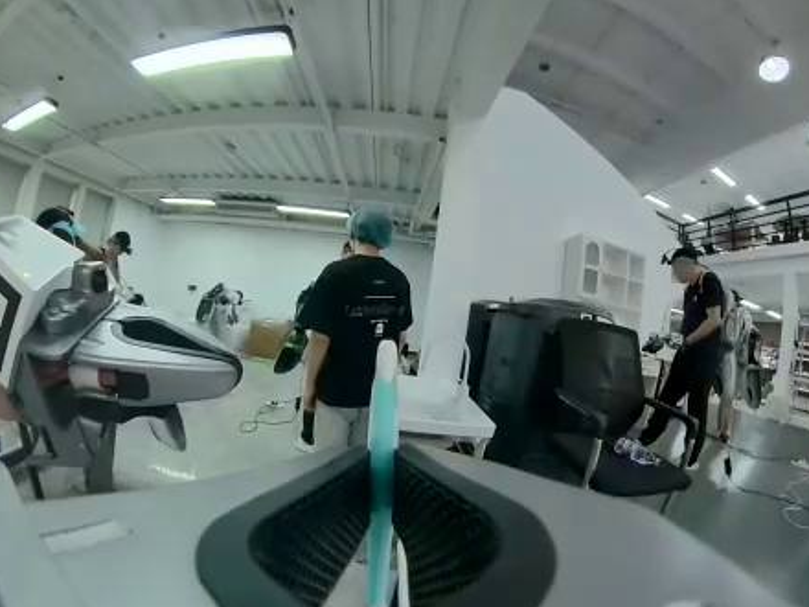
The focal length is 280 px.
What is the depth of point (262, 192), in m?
3.898
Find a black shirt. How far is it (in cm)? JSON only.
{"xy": [361, 298], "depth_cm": 110.6}
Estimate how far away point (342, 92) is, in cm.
193.6
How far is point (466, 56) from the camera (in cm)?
138.0
